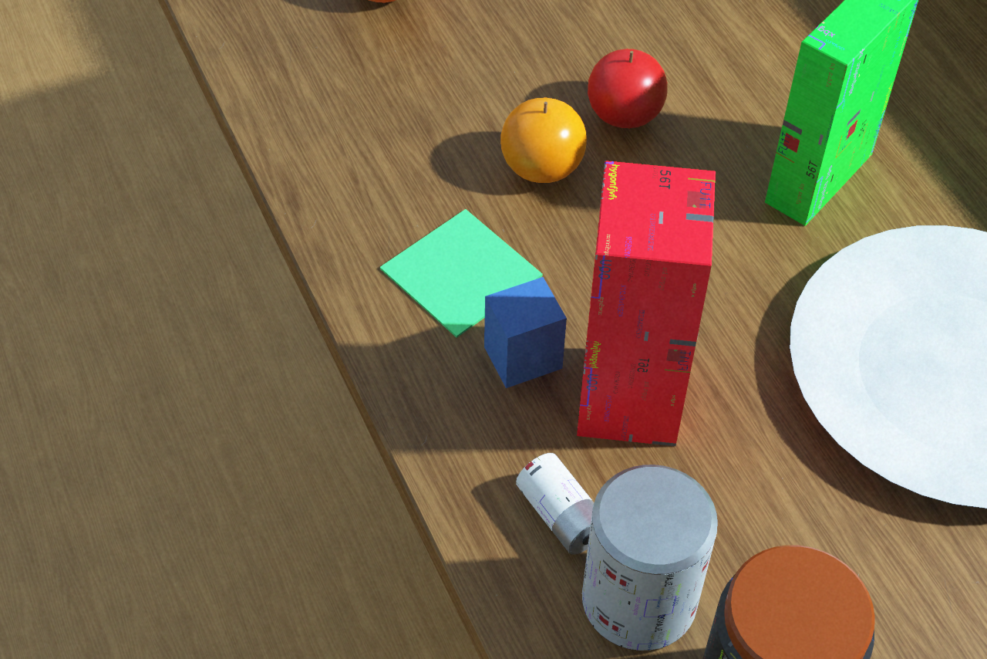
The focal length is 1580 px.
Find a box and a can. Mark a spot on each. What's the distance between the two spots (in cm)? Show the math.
Box: pixel (645, 300), depth ≈ 96.2 cm
Can: pixel (648, 556), depth ≈ 91.2 cm
Gap in the image plane ≈ 14.9 cm
Depth gap = 96.2 - 91.2 = 5.0 cm
Distance = √(gap in the image plane² + depth gap²) = √(14.9² + 5.0²) = 15.7 cm
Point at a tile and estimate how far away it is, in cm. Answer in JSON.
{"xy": [458, 271], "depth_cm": 117.4}
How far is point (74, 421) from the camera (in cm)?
180.8
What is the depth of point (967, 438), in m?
1.090
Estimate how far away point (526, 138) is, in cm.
118.7
